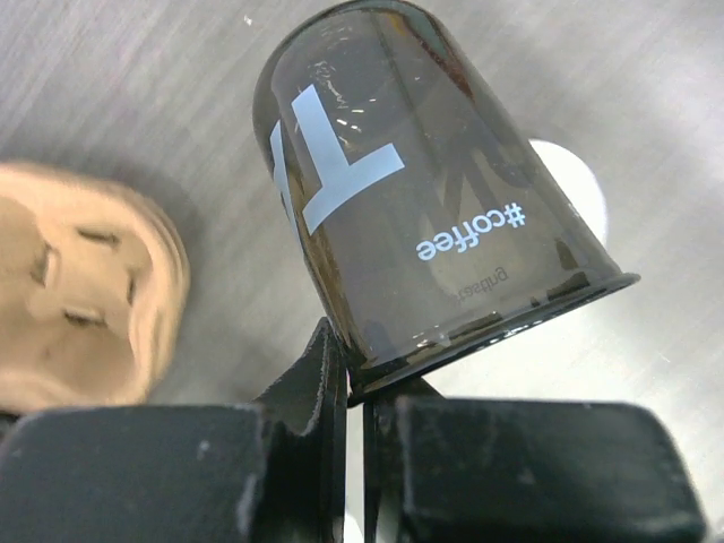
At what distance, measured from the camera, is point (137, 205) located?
18.2 centimetres

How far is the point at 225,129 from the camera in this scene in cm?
22.8

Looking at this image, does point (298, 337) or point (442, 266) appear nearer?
point (442, 266)

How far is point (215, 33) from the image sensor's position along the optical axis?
0.22 metres

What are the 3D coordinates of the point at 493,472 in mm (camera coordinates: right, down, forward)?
(9, 14, 31)

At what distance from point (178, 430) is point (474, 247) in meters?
0.06

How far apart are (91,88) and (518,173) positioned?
22.6 centimetres

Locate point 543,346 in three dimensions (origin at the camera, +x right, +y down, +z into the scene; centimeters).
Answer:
(10.8, 4.3, 26.4)

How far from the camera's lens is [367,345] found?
0.288ft

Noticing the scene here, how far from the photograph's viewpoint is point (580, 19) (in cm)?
22.0

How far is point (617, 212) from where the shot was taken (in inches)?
9.64

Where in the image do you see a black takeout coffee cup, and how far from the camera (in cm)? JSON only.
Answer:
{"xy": [419, 216], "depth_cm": 8.5}

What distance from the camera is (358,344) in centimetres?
9.0

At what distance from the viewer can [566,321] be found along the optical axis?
260 millimetres

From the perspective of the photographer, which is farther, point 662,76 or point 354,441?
point 354,441

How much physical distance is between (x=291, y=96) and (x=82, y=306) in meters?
0.18

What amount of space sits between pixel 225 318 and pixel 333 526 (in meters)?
0.20
